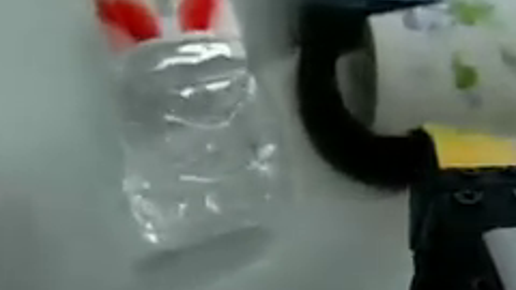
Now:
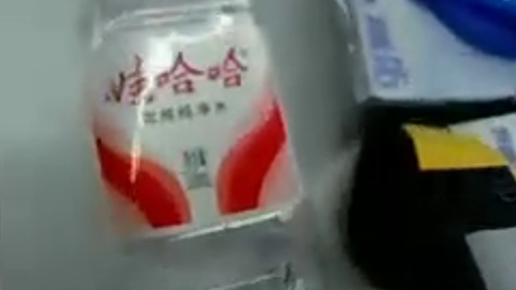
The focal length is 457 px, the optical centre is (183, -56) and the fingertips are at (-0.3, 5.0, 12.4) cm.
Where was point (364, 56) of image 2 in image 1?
out of view
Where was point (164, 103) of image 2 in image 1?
out of view
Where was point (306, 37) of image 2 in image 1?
out of view
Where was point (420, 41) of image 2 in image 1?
out of view
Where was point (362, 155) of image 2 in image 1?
[302, 55]
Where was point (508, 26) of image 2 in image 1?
out of view
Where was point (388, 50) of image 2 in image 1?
out of view
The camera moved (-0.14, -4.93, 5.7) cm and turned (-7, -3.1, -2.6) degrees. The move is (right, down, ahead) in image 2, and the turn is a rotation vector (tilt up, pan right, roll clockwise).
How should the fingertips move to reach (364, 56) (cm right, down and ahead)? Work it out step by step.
In image 1: out of view, so can't triangulate
Depth by eye ~ 13.1 cm
Right of the camera ~ 5.6 cm
Down from the camera ~ 3.5 cm
From the fingertips = (right, down, depth) - fingertips = (5.6, 3.5, 13.1) - (-0.3, 5.0, 12.4) = (5.9, -1.5, 0.7) cm
Is that point where the fingertips would close? no
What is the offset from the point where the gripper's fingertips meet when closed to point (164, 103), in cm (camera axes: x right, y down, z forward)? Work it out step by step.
In image 1: out of view, so can't triangulate
Depth by eye ~ 10.1 cm
Right of the camera ~ -0.4 cm
Down from the camera ~ 3.7 cm
From the fingertips = (right, down, depth) - fingertips = (-0.4, 3.7, 10.1) - (-0.3, 5.0, 12.4) = (-0.1, -1.3, -2.3) cm
Is that point where the fingertips would close? maybe
